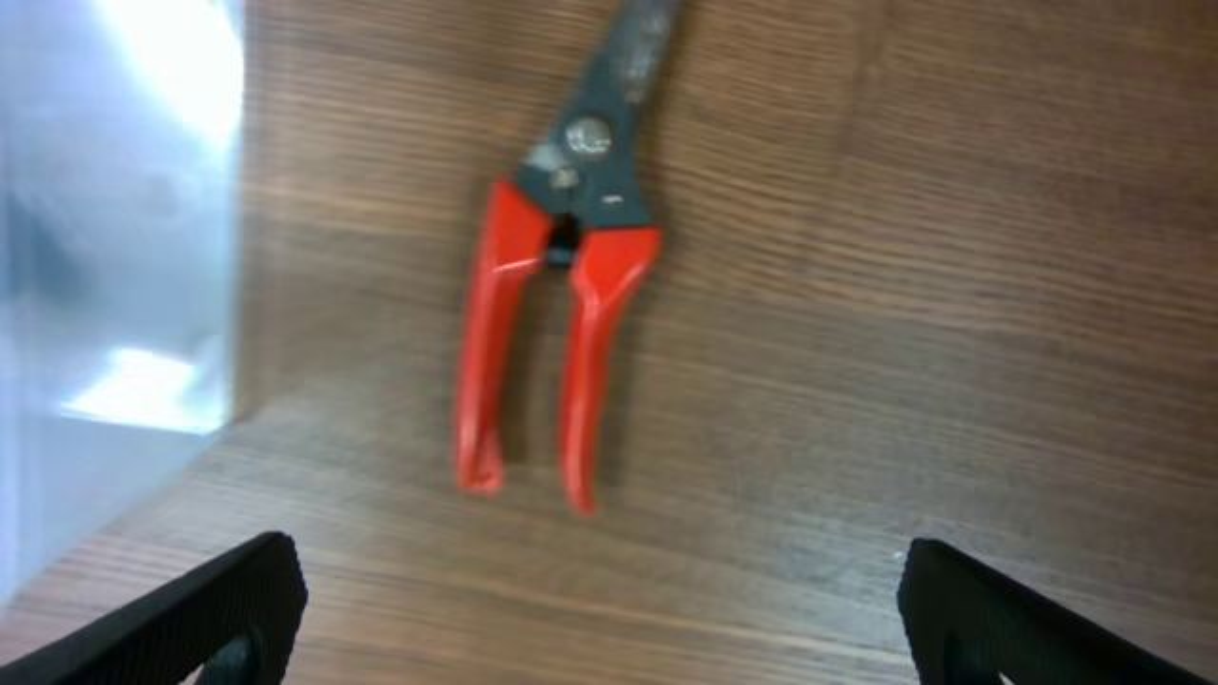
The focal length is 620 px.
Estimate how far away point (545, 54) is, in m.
0.181
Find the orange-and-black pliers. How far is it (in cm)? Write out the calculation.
Location: (568, 219)
Edge pixels: (485, 224), (652, 263)
Span in the image = √((652 - 485)² + (263 - 224)²) = 171 px
True span ≈ 4.9 cm
Distance from the camera = focal length × true span / span in the image = 620 × 4.9 / 171 = 17.8 cm
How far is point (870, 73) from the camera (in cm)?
17.8
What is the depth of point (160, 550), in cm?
22.4
